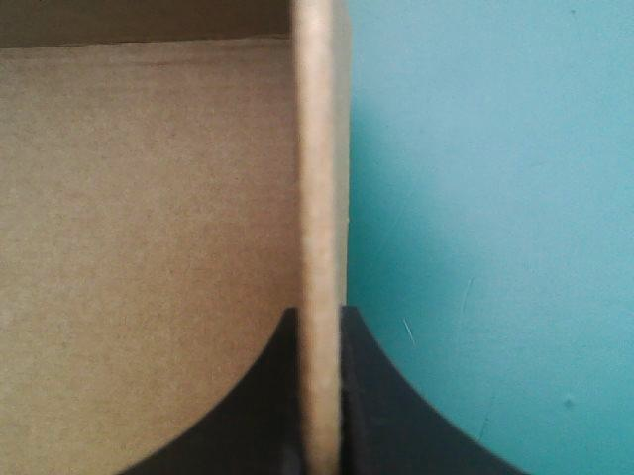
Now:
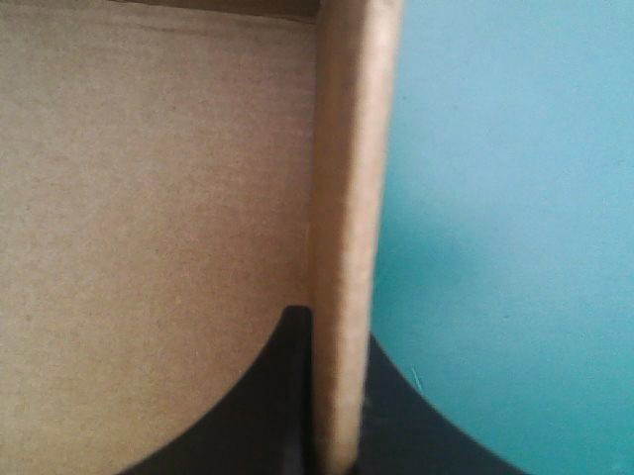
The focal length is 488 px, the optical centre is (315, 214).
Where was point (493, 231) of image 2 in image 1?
[461, 221]
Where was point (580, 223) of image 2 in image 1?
[521, 213]
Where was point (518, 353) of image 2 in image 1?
[488, 310]
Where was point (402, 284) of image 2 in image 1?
[401, 261]
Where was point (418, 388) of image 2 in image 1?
[418, 338]
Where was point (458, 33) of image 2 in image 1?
[426, 93]
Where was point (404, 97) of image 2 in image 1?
[394, 135]
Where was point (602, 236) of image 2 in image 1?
[539, 222]
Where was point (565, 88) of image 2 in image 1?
[500, 124]
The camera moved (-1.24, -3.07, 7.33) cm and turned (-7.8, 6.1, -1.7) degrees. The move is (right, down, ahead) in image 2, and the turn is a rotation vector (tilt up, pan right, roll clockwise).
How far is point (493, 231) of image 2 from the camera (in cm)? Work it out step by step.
In image 1: (461, 221)
Lens distortion: small
With the camera's turn undone = (461, 221) rotated by (7.8, -6.1, 1.7) degrees = (407, 158)
Parallax in x = 407 - 493 = -86 px
Pixels from centre = 407 - 315 = 92 px
Depth = (focal length * move right - pixels from centre * move ahead) / parallax = (488 * (-1.24) - 92 * 7.33) / (-86) = (-605.12 - 674.36) / (-86) = -1279.48 / (-86) = 14.9 cm
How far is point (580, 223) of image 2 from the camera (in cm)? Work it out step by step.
In image 1: (521, 213)
Lens distortion: small
With the camera's turn undone = (521, 213) rotated by (7.8, -6.1, 1.7) degrees = (465, 153)
Parallax in x = 465 - 580 = -115 px
Pixels from centre = 465 - 315 = 150 px
Depth = (focal length * move right - pixels from centre * move ahead) / parallax = (488 * (-1.24) - 150 * 7.33) / (-115) = (-605.12 - 1099.5) / (-115) = -1704.62 / (-115) = 14.8 cm
